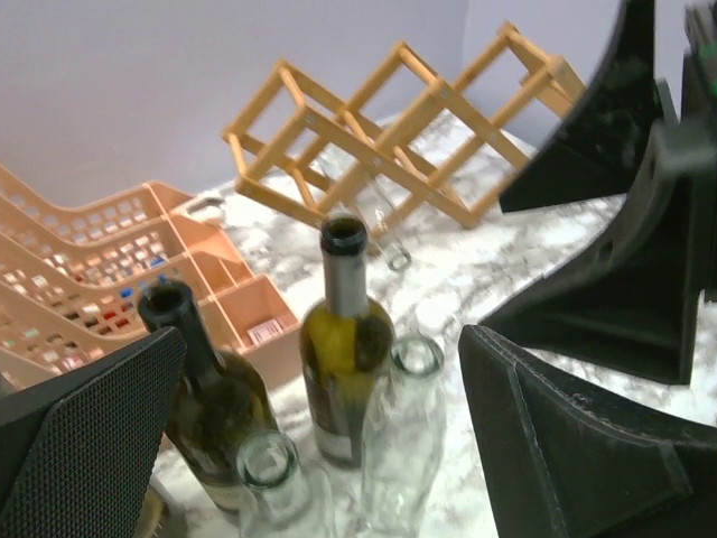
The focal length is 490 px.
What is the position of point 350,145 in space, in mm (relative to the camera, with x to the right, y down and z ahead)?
(-10, -137, 537)

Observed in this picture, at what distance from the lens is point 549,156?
252 mm

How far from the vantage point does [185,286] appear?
258 millimetres

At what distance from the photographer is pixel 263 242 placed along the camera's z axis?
70.0 centimetres

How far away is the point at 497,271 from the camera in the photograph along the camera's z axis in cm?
65.9

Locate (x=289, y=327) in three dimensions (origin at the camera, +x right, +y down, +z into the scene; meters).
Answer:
(-0.078, 0.066, 0.540)

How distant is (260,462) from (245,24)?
61.7 cm

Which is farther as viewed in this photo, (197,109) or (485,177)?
(485,177)

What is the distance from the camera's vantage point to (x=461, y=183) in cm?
78.9

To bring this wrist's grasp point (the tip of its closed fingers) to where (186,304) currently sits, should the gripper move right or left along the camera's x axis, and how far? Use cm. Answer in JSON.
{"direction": "left", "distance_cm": 7.8}

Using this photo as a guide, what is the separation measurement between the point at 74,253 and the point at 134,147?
188 millimetres

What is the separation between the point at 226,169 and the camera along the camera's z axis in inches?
31.02

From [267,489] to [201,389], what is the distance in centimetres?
9.6

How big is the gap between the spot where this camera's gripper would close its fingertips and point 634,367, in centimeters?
12.5

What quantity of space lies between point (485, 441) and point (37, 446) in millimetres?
99

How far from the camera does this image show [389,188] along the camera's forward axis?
70.0 centimetres

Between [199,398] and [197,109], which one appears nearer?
[199,398]

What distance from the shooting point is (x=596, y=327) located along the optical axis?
0.615ft

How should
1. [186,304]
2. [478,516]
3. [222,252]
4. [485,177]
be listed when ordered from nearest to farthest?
[186,304] → [478,516] → [222,252] → [485,177]

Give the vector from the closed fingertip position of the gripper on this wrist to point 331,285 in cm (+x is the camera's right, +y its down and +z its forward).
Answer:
(-0.6, -1.0, 16.1)

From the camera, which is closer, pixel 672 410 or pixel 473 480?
pixel 473 480

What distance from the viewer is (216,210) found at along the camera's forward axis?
0.639 meters

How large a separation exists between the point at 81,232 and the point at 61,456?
0.629m

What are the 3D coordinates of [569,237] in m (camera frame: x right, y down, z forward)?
(0.302, -0.046, 0.703)

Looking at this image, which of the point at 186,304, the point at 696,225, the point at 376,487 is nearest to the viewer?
the point at 696,225

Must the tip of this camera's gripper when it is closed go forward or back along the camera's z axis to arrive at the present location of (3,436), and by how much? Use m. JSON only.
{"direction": "back", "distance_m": 0.081}
